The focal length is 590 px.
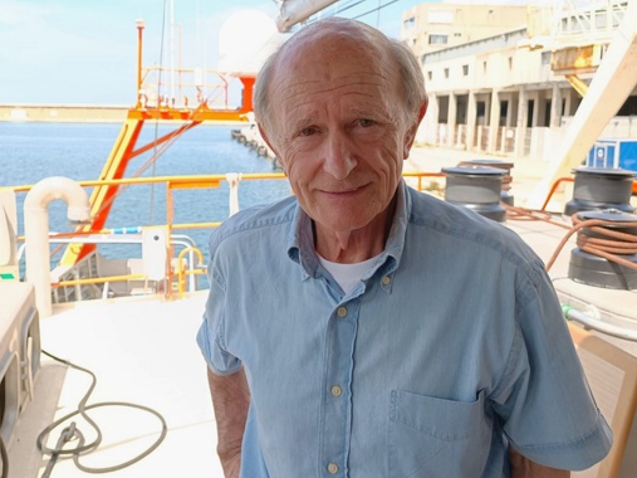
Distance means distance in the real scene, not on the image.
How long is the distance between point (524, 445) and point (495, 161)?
196 inches

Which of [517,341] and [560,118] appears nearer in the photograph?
[517,341]

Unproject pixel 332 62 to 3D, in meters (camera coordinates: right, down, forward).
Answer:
(0.03, -0.34, 1.14)

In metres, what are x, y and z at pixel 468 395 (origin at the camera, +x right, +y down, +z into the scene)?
(0.27, 0.29, 1.12)

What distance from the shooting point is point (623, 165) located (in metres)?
13.0

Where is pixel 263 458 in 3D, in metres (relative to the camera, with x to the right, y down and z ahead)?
(-0.14, 0.53, 1.45)

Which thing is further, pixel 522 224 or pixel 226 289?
pixel 522 224

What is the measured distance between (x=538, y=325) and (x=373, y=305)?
0.97ft

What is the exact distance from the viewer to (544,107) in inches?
1410

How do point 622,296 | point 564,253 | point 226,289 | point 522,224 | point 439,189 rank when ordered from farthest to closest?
point 439,189
point 522,224
point 564,253
point 622,296
point 226,289

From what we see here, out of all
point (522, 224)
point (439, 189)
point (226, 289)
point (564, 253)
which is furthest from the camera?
point (439, 189)

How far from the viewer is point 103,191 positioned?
9198mm

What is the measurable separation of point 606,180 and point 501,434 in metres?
3.05

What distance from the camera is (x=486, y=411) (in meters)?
1.20

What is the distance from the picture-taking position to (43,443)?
2.98 meters

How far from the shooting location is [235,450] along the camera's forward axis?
166 centimetres

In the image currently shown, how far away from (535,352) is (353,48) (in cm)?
67

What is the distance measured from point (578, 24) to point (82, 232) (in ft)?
50.6

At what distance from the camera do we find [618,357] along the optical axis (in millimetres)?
2055

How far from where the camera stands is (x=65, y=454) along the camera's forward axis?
2.92m

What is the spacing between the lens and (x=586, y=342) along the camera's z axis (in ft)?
7.28

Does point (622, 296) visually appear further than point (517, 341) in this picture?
Yes

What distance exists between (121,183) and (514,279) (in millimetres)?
4699
